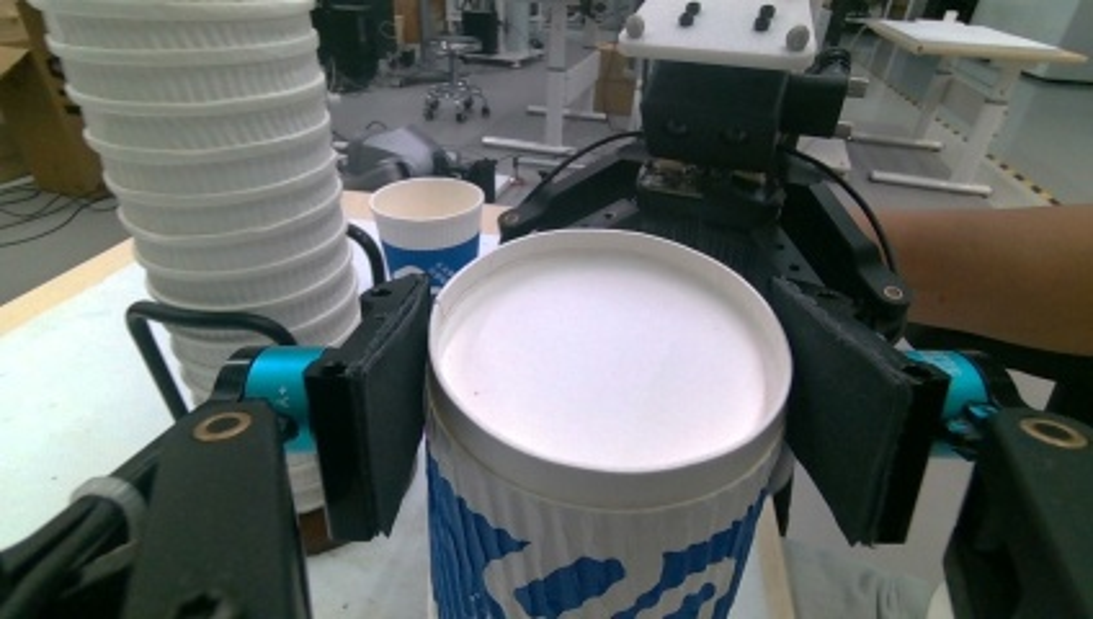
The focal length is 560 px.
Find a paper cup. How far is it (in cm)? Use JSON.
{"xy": [609, 349], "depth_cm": 9.3}
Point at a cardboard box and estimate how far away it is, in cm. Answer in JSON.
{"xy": [39, 109], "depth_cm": 195.5}
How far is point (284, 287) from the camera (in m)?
0.209
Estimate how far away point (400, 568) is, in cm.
25.7
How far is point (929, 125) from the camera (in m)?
3.264
